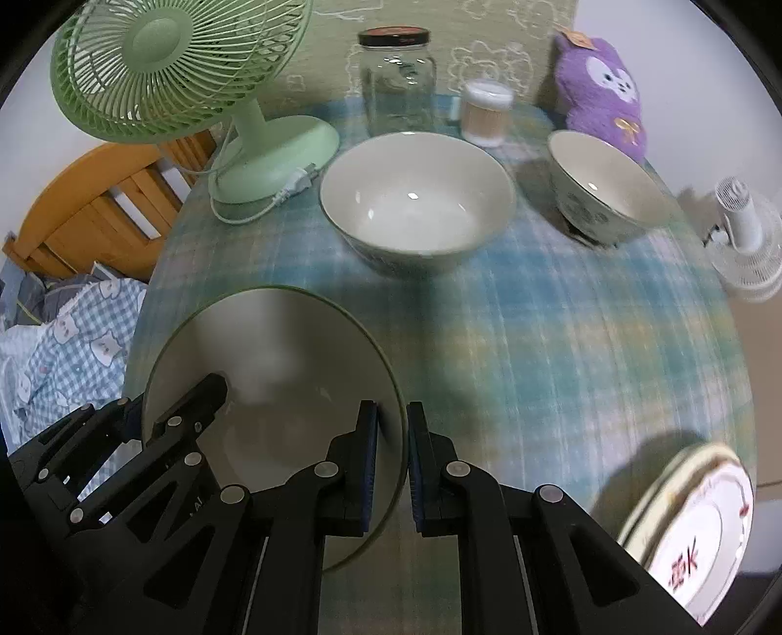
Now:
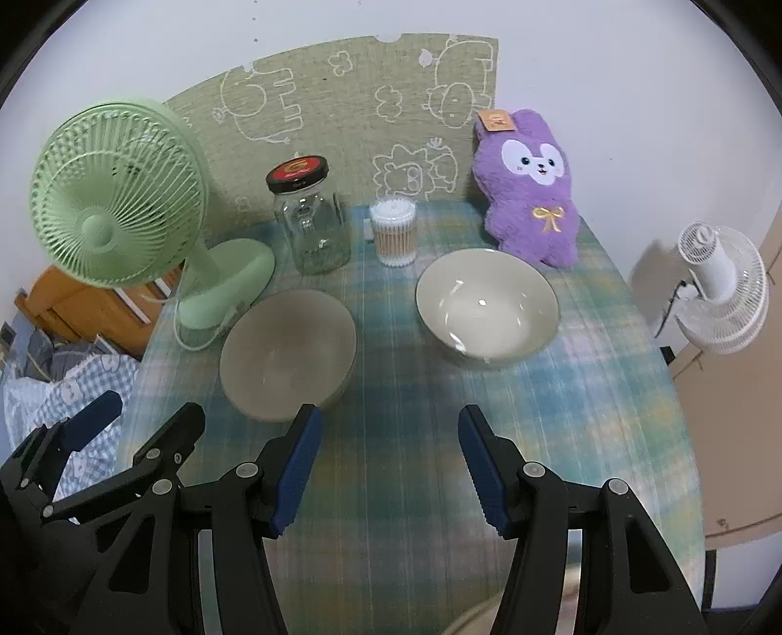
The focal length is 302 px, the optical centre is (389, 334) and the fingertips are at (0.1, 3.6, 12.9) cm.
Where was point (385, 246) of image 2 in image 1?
[478, 124]
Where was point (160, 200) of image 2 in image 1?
[253, 2]
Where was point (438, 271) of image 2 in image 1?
[564, 145]
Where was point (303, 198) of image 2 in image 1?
[404, 57]
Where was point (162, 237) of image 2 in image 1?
[245, 53]
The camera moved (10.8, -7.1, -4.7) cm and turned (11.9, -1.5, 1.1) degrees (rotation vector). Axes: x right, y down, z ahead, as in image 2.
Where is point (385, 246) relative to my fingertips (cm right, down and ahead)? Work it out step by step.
In image 1: (478, 124)
Lens distortion: too large to triangulate
Depth ~ 35.1 cm
Right of the camera ~ -0.5 cm
Down from the camera ~ -10.6 cm
From the fingertips = (right, down, depth) - fingertips = (-0.5, -10.6, 35.1) - (0.1, 3.6, 12.9) = (-0.6, -14.2, 22.2) cm
If I closed now, would that point be between the fingertips? no
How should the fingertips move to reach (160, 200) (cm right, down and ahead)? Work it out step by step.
In image 1: (253, 2)
Lens distortion: too large to triangulate
Depth ~ 17.8 cm
Right of the camera ~ -19.1 cm
Down from the camera ~ -11.2 cm
From the fingertips = (right, down, depth) - fingertips = (-19.1, -11.2, 17.8) - (0.1, 3.6, 12.9) = (-19.2, -14.8, 4.9) cm
If I closed now, would that point be between the fingertips? no
